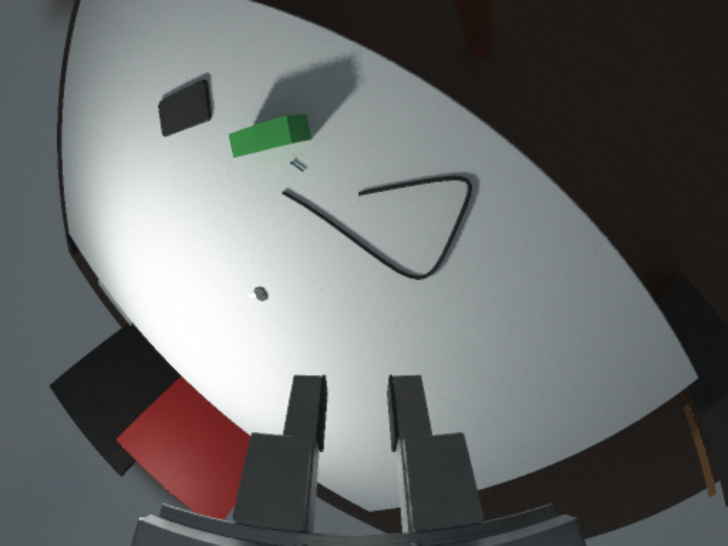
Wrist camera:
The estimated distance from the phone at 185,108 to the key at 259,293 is 0.352 m.
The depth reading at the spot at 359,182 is 0.367 m.
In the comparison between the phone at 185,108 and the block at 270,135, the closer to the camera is the block.
